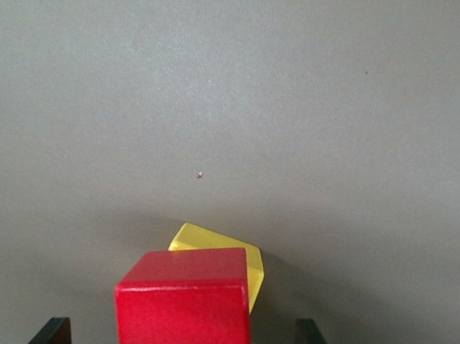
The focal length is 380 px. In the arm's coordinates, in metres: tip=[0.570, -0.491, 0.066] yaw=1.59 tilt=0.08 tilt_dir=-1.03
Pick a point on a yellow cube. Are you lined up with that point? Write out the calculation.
Yellow cube: pixel (192, 237)
Spot straight below the gripper: (183, 327)
Error right in the image ≈ -0.001 m
Error up in the image ≈ 0.027 m
Image right, in the arm's axes = (cos(yaw), sin(yaw)) = (cos(1.59), sin(1.59)) = (-0.019, 1.000)
Image up, in the arm's axes = (-sin(yaw), cos(yaw)) = (-1.000, -0.019)
Move = error right × image right + error up × image up = -0.001 × (-0.019, 1.000) + 0.027 × (-1.000, -0.019) = (-0.027, -0.002) m
New position = tip + move = (0.570, -0.491) + (-0.027, -0.002) = (0.543, -0.493) m
Length of the move = √((-0.027)² + (-0.002)²) = 0.027 m
Lined up (within 0.02 m)? 0.027 ≥ 0.02, so no
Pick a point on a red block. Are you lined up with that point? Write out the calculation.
Red block: pixel (181, 301)
Spot straight below the gripper: (183, 327)
Error right in the image ≈ 0.002 m
Error up in the image ≈ 0.022 m
Image right, in the arm's axes = (cos(yaw), sin(yaw)) = (cos(1.59), sin(1.59)) = (-0.019, 1.000)
Image up, in the arm's axes = (-sin(yaw), cos(yaw)) = (-1.000, -0.019)
Move = error right × image right + error up × image up = 0.002 × (-0.019, 1.000) + 0.022 × (-1.000, -0.019) = (-0.022, 0.002) m
New position = tip + move = (0.570, -0.491) + (-0.022, 0.002) = (0.548, -0.489) m
Length of the move = √((-0.022)² + 0.002²) = 0.022 m
Lined up (within 0.02 m)? 0.022 ≥ 0.02, so no
